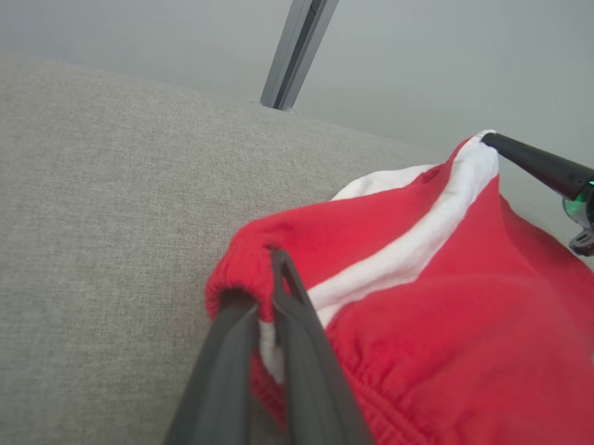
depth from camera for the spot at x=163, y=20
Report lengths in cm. 46.3 centimeters
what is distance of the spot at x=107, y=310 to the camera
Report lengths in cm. 11.1 centimeters
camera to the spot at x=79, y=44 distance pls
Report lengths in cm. 45.8 centimeters
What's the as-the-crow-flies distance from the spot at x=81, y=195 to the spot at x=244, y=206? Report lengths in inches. 3.4 inches
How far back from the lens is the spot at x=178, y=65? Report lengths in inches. 20.3 inches
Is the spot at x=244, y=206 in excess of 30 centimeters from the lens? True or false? False
